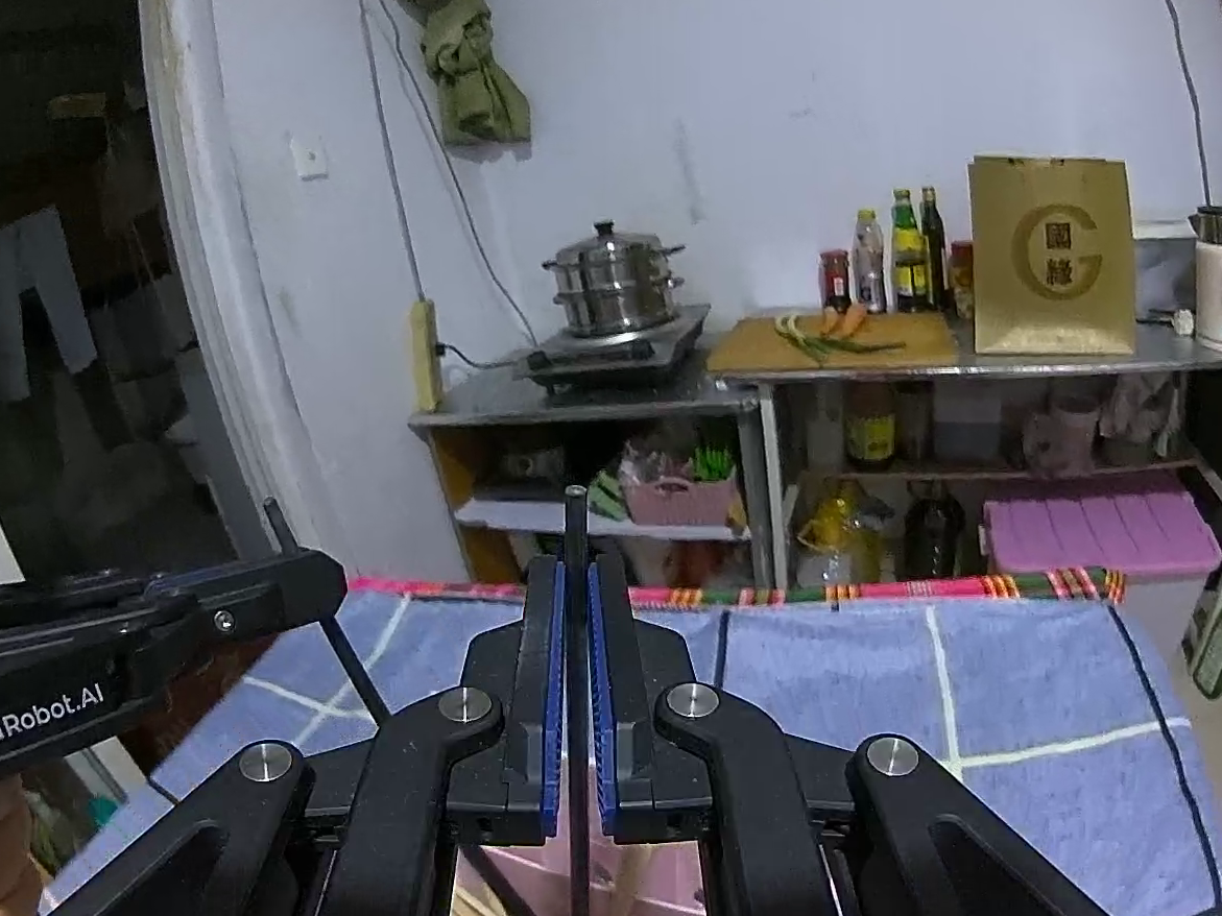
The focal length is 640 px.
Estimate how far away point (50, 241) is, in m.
1.90
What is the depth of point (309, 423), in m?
1.16
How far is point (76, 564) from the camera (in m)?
2.50
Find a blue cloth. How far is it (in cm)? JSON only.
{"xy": [1033, 700], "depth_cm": 31.6}
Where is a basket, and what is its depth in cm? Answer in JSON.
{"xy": [674, 498], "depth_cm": 120.0}
